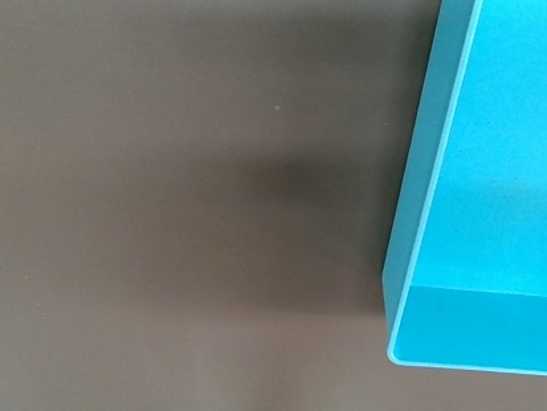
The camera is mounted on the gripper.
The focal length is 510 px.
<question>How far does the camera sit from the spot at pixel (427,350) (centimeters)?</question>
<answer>41.6 cm.</answer>
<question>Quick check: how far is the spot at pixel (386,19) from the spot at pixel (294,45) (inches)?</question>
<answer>2.7 in.</answer>
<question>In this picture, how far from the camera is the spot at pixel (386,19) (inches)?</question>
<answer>15.4 in.</answer>
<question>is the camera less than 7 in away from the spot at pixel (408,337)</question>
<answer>No.</answer>
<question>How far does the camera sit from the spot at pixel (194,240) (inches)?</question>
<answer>18.8 in.</answer>
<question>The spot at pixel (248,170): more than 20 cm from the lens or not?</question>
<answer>Yes.</answer>
